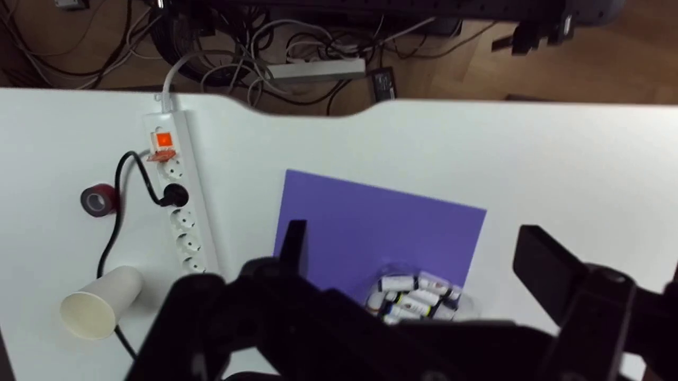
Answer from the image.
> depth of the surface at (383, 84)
Approximately 1.35 meters.
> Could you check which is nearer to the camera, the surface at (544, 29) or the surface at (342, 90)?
The surface at (544, 29).
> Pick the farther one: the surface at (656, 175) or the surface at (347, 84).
The surface at (347, 84).
